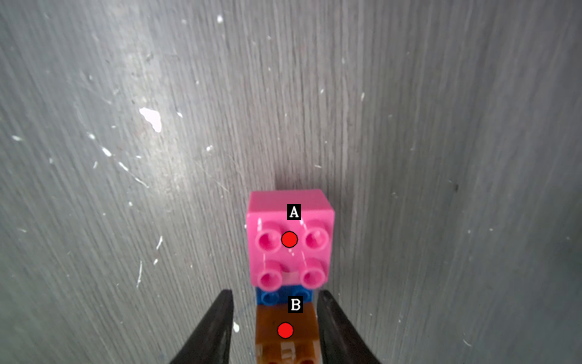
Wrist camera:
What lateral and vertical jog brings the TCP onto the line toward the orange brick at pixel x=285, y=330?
right: 0.1 centimeters / down: 0.7 centimeters
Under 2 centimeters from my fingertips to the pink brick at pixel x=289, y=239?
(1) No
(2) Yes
1
